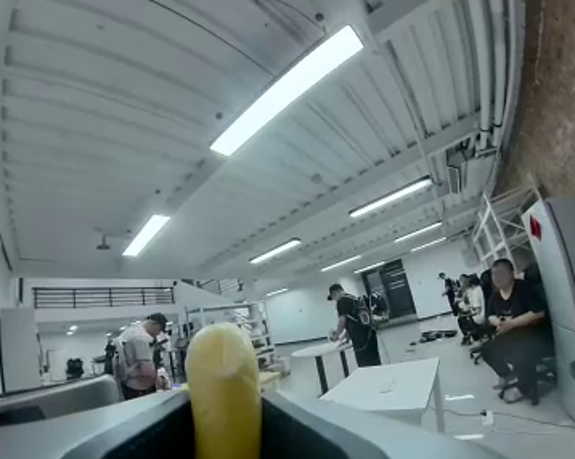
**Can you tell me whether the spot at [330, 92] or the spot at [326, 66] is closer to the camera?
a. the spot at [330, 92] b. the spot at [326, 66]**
b.

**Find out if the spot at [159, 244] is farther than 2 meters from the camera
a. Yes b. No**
a.

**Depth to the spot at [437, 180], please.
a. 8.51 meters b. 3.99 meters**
b.

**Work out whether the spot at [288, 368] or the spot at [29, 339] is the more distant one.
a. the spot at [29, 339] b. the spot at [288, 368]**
b.

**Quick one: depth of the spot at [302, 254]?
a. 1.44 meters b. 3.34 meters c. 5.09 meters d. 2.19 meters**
c.

